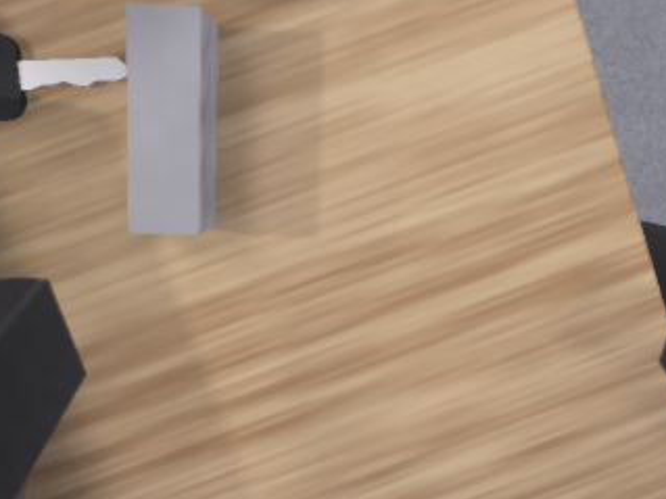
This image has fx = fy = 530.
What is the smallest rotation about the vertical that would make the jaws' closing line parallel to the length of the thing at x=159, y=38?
86°
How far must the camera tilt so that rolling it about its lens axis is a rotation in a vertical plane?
79°
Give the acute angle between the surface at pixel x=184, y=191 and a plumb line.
90°
